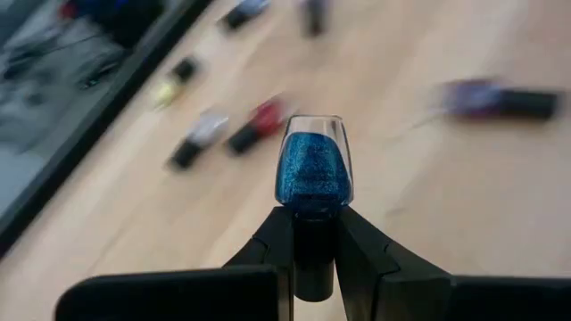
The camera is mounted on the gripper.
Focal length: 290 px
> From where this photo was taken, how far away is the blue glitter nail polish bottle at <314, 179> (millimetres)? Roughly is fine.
89 mm
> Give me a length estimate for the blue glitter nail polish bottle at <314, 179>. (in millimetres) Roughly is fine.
34 mm
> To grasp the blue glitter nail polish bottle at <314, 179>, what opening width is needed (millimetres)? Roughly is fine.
23 mm
